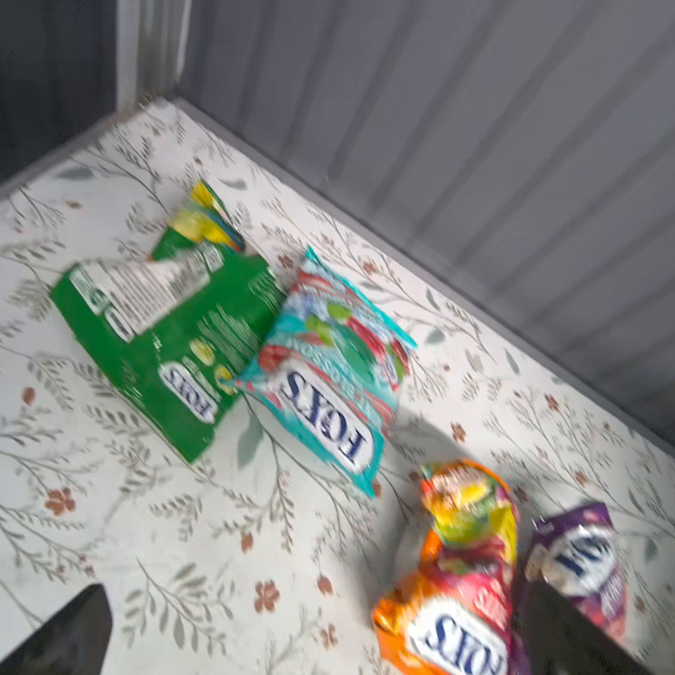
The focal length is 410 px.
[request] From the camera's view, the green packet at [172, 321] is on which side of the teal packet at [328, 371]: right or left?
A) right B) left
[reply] B) left
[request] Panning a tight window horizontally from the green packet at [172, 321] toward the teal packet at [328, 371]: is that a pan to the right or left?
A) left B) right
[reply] B) right
